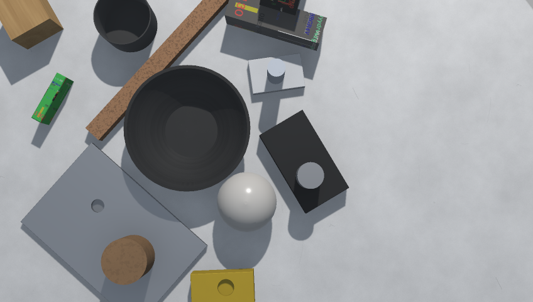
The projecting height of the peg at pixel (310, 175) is 3.8 cm.
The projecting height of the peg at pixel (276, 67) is 5.2 cm.
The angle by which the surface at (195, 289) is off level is 0°.
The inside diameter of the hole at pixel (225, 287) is 1.9 cm.
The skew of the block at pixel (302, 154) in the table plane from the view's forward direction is 31°.
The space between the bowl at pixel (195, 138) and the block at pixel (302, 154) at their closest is 1.9 cm.
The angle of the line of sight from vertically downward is 3°.
